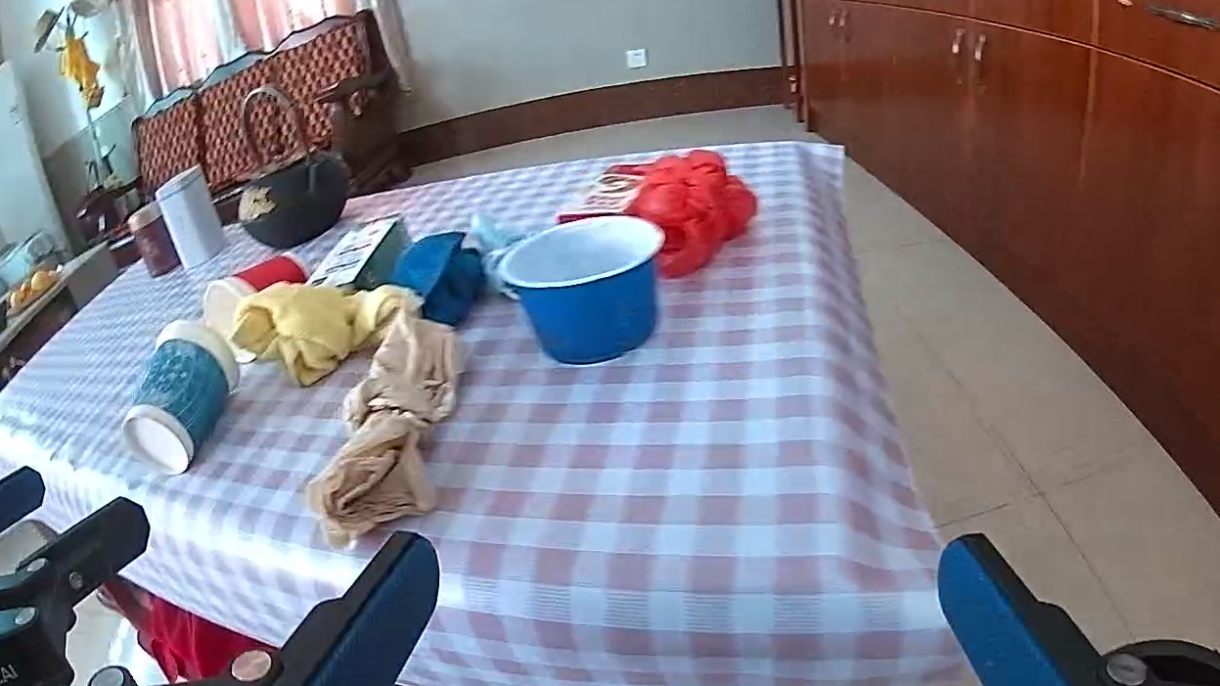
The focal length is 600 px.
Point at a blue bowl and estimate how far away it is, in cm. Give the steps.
Pixel: (590, 304)
Edge pixels: (529, 319), (654, 256)
Apparent span = sqrt((654 - 529)^2 + (319 - 256)^2) = 140 px
Actual span ≈ 7.1 cm
Depth = focal length * actual span / apparent span = 600 * 7.1 / 140 = 30.4 cm
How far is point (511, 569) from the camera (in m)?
0.211
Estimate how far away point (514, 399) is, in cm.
29.5
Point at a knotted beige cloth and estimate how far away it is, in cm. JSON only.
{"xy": [378, 481], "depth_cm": 21.9}
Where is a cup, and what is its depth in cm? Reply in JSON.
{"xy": [177, 406], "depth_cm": 26.4}
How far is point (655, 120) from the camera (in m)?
2.612
